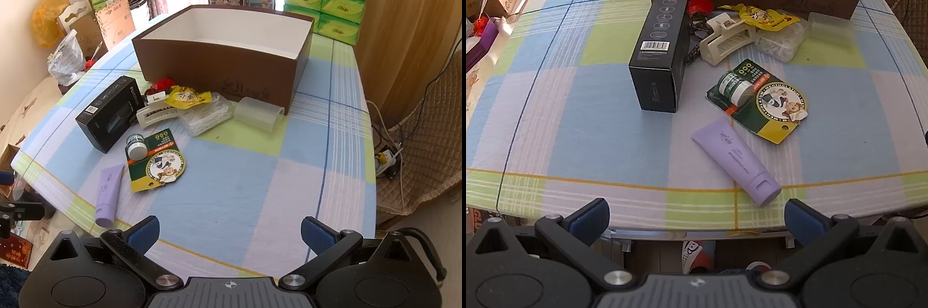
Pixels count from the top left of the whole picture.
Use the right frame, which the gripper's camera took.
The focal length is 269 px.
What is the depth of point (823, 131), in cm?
30.1
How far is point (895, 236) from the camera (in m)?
0.07
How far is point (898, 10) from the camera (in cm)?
75.5
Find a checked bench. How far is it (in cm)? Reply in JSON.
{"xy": [565, 121], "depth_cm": 31.5}
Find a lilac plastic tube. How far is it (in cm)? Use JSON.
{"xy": [736, 160], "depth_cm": 26.4}
